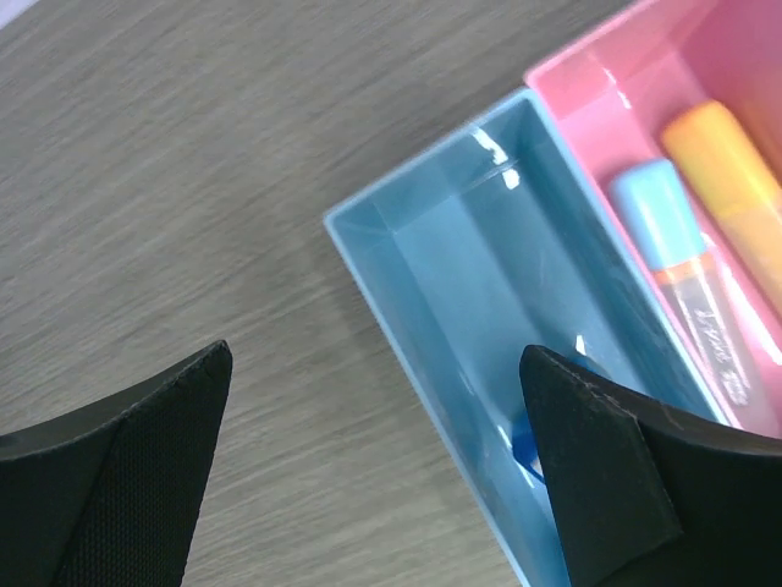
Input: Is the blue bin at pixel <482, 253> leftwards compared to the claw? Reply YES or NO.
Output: NO
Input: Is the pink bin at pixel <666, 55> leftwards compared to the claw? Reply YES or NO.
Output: NO
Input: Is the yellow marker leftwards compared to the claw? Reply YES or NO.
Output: NO
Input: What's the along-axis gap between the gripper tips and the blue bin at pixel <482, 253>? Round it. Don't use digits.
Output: seven centimetres
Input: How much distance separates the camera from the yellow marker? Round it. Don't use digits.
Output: seventeen centimetres
